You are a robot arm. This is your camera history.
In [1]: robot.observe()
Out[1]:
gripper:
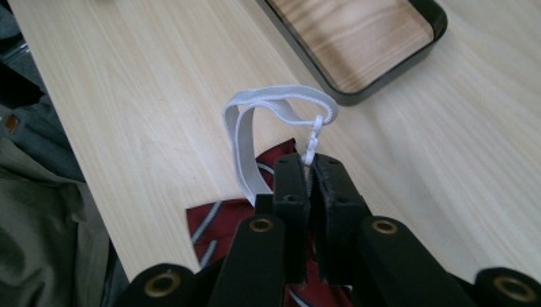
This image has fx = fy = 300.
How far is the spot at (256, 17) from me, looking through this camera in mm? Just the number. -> 273
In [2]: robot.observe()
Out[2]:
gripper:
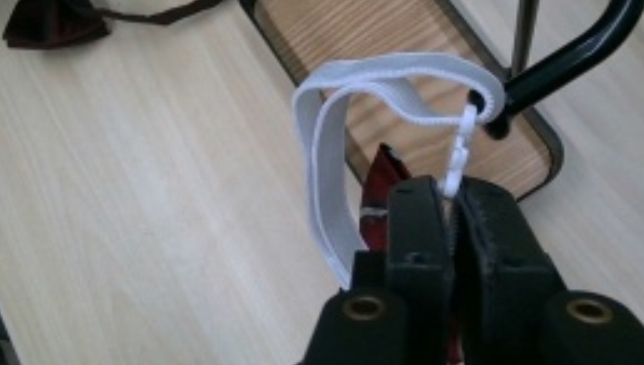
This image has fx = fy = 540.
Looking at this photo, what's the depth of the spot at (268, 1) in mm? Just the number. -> 341
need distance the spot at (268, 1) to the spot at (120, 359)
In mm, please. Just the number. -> 229
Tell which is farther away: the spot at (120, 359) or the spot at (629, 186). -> spot at (120, 359)
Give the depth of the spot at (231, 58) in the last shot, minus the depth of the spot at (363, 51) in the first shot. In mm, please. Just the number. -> 110
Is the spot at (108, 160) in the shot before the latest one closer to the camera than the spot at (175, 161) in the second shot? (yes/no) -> Yes
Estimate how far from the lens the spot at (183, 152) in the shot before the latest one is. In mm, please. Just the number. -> 266
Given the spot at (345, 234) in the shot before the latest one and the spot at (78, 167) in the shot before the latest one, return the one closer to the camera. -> spot at (345, 234) in the shot before the latest one
